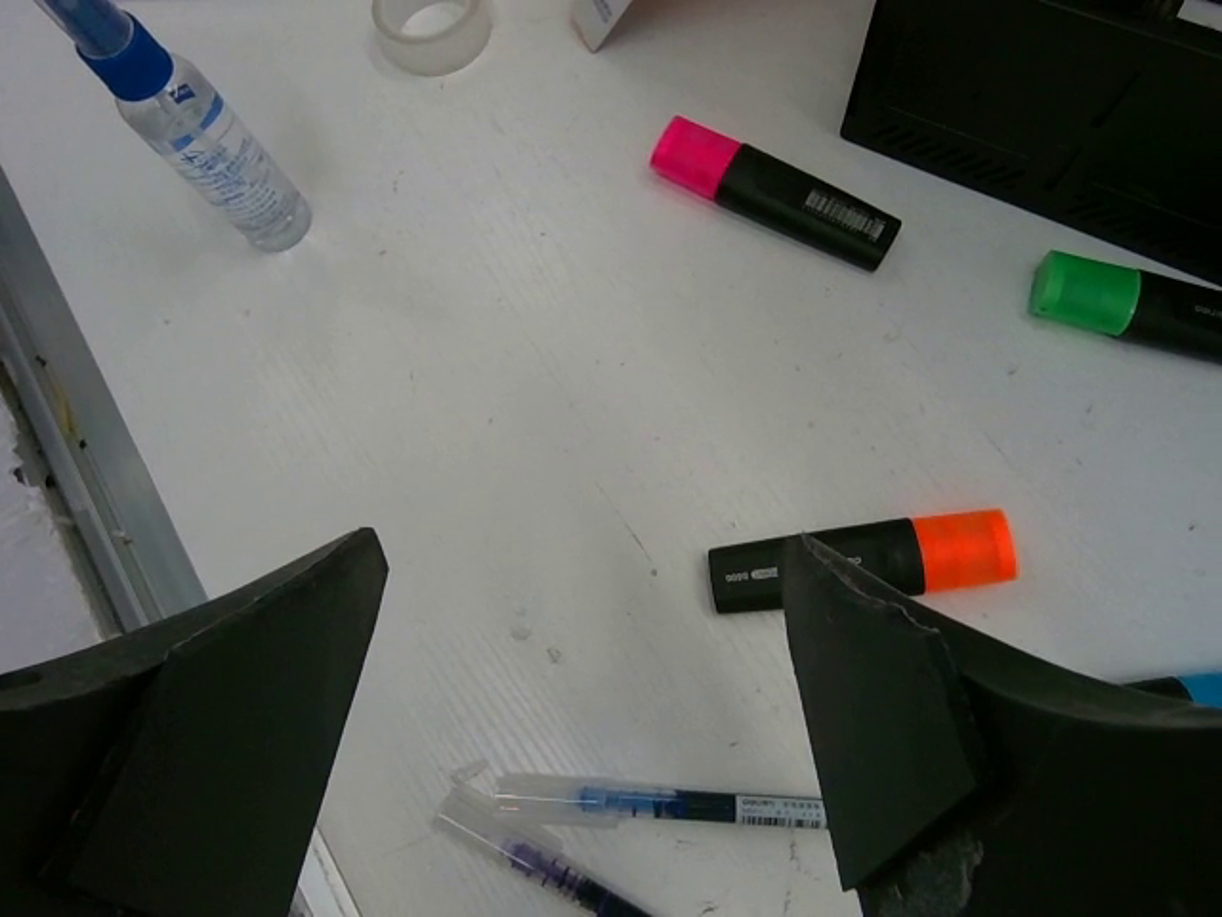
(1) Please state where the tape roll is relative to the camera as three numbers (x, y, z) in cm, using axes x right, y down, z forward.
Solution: (-7.7, -19.3, 34.3)
